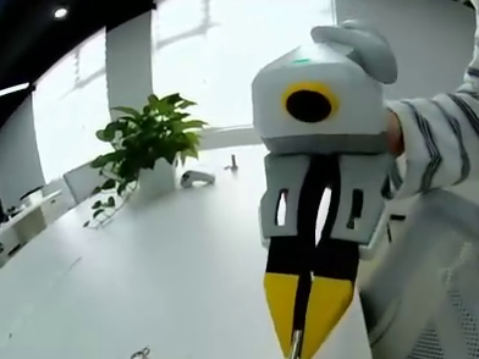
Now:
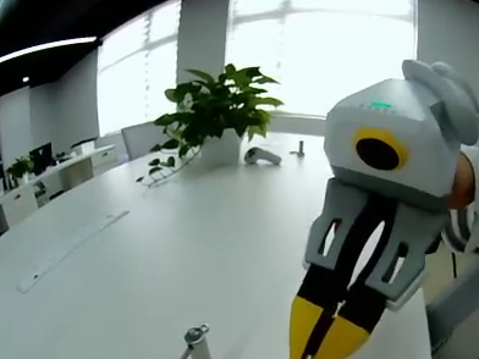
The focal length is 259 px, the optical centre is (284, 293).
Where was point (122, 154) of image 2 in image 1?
[69, 199]
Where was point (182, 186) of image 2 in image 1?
[127, 221]
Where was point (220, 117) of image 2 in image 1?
[149, 150]
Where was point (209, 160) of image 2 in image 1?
[147, 192]
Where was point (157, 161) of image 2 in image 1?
[98, 203]
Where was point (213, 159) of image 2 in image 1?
[151, 190]
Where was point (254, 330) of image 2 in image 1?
[199, 344]
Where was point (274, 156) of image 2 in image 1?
[208, 176]
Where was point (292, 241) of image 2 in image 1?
[227, 255]
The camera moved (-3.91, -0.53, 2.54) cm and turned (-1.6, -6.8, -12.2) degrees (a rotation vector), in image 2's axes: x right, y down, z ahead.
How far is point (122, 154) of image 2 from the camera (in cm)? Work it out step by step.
Same point in image 1: (69, 199)
Lens distortion: too large to triangulate
Depth ≈ 264.3 cm
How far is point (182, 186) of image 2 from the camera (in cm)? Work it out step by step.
Same point in image 1: (127, 221)
Lens distortion: too large to triangulate
Depth ≈ 58.5 cm
